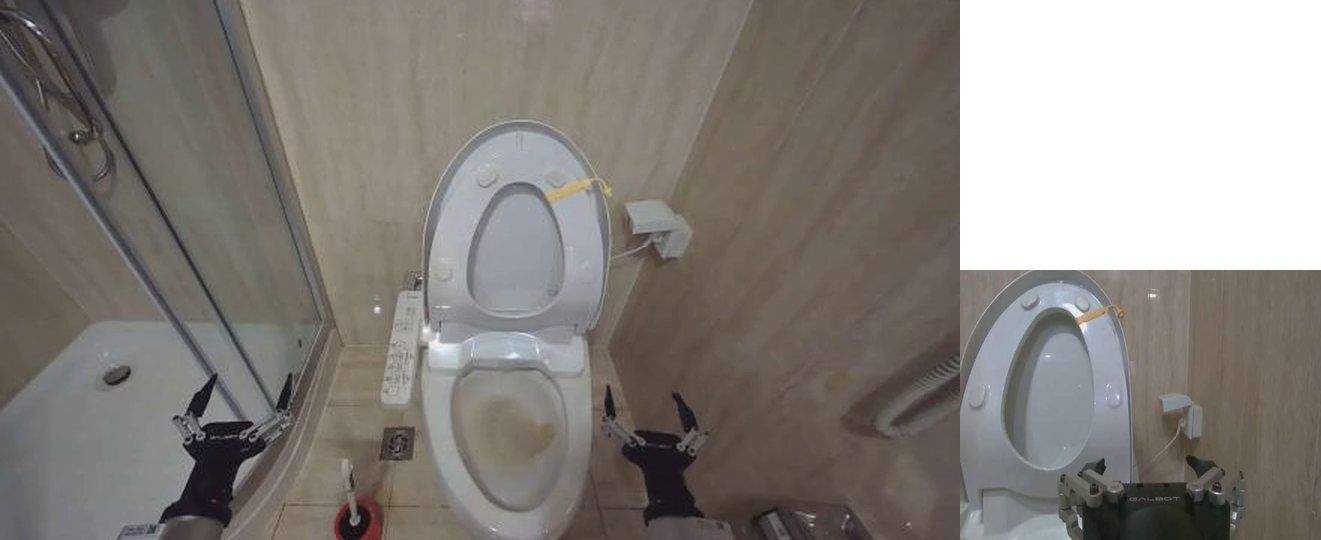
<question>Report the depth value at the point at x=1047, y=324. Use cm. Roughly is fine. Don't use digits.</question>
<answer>forty-nine centimetres</answer>
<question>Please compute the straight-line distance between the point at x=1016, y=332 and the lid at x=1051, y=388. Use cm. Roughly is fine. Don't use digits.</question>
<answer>thirteen centimetres</answer>
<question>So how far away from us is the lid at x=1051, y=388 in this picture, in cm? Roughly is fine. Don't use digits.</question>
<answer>forty-nine centimetres</answer>
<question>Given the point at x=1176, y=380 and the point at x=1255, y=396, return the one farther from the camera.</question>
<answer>the point at x=1176, y=380</answer>
